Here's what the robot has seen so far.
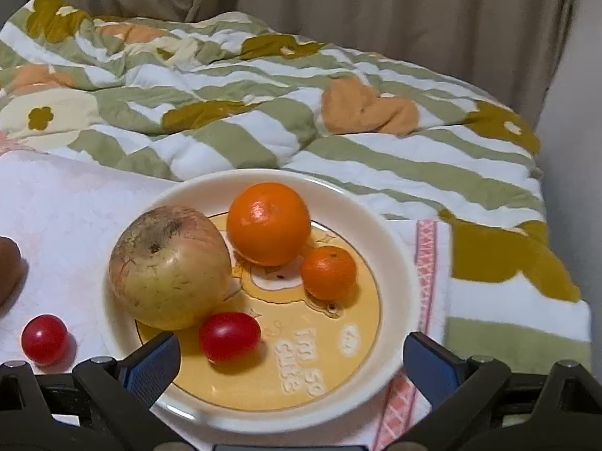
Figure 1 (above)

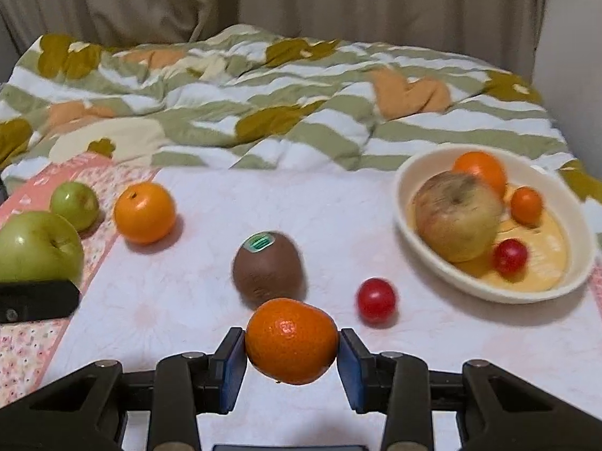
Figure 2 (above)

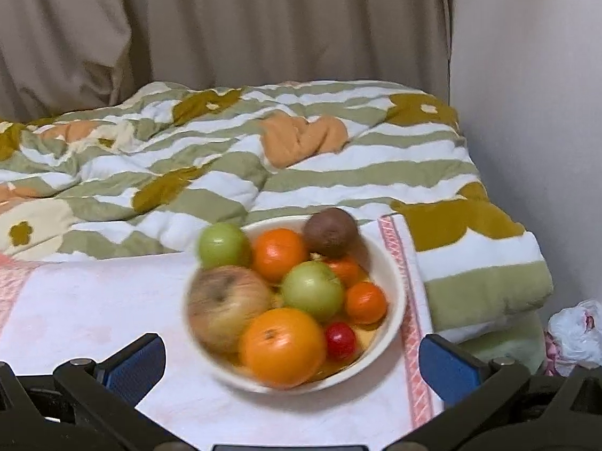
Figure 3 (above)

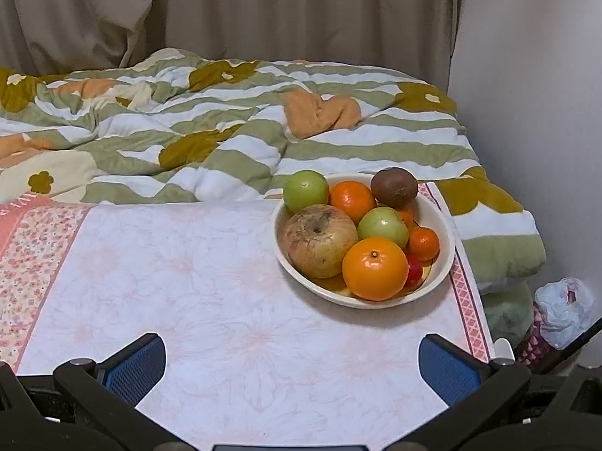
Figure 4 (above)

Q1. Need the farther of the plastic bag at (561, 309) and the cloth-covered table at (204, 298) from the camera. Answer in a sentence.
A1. Between the cloth-covered table at (204, 298) and the plastic bag at (561, 309), the one that lies farther from the camera is the plastic bag.

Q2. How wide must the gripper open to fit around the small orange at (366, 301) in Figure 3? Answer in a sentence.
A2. Side to side, the width of the small orange at (366, 301) in Figure 3 is about 37 millimeters.

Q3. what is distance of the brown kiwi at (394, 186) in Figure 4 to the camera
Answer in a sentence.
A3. The depth of the brown kiwi at (394, 186) in Figure 4 is 423 millimeters.

